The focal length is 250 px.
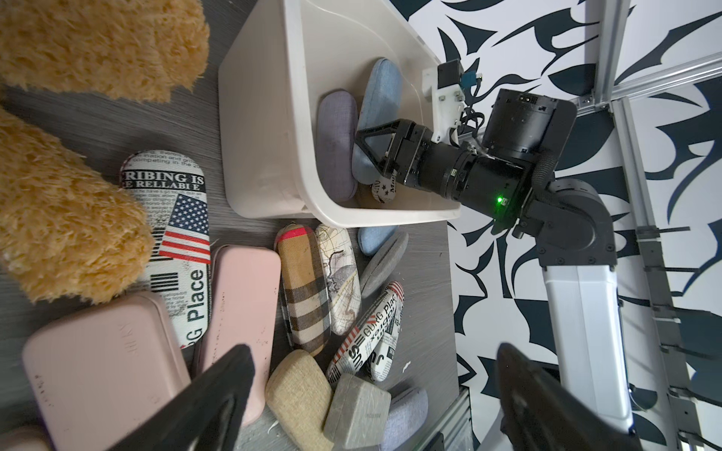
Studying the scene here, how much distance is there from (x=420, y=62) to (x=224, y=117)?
27.8 cm

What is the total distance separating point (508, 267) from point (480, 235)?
121mm

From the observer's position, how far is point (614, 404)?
0.830 ft

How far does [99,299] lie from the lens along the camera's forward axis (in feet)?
0.548

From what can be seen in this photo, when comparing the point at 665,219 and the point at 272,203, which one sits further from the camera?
the point at 665,219

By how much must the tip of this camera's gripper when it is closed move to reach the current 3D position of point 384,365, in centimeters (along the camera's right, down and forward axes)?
(2.7, 18.2, 32.5)

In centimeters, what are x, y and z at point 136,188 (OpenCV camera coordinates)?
(-19.0, -2.2, 20.6)

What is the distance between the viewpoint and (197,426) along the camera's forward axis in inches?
2.72

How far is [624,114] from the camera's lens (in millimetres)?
625

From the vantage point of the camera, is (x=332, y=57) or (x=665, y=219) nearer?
(x=332, y=57)

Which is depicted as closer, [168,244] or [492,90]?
[168,244]

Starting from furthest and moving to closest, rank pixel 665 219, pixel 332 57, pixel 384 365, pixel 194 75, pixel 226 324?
pixel 665 219
pixel 384 365
pixel 332 57
pixel 226 324
pixel 194 75

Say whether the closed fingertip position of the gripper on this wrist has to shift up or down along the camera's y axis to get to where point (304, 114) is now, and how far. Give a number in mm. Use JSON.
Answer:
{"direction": "up", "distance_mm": 114}

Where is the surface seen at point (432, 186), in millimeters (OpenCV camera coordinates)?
(75, -33, 291)

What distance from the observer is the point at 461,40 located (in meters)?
0.504

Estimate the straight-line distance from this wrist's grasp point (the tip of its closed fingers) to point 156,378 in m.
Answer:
0.187

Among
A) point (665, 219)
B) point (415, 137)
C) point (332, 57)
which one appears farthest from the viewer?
point (665, 219)

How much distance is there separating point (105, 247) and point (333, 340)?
304 mm

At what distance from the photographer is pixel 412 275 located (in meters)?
0.611

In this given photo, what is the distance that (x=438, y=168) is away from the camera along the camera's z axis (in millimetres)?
283

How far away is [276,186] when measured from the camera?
0.714 feet

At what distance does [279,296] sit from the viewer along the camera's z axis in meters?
0.318

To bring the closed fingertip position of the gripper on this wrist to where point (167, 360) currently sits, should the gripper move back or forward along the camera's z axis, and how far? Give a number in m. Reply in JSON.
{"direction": "forward", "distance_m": 0.093}

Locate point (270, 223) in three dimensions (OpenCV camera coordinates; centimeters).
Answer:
(-12.5, 0.8, 32.6)

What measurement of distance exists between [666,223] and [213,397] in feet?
2.891

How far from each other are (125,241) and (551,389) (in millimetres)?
239

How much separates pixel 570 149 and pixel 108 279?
93.9 centimetres
